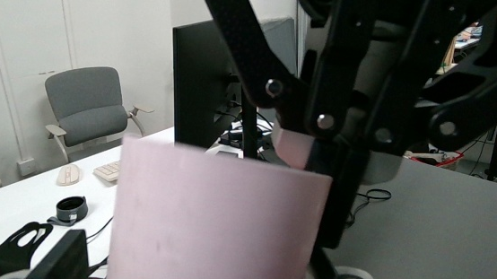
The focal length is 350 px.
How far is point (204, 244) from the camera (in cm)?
9.5
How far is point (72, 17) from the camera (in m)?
2.12
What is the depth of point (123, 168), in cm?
10.8
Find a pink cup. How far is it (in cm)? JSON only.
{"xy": [214, 231], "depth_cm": 9.5}
